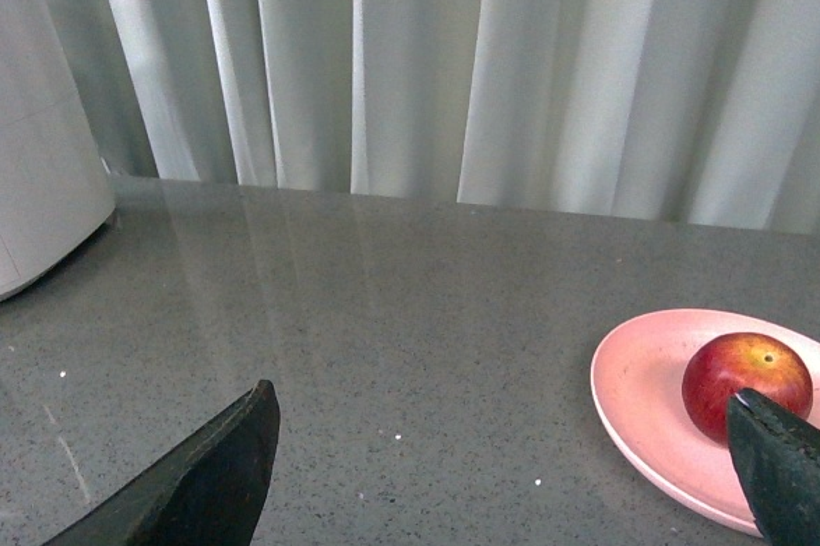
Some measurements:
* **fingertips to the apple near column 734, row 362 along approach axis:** 22.2 cm
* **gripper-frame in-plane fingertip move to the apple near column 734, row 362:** 18.7 cm right, 16.3 cm down
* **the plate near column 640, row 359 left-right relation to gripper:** Right
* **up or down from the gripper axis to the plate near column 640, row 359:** Down
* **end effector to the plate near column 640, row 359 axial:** 29.7 cm
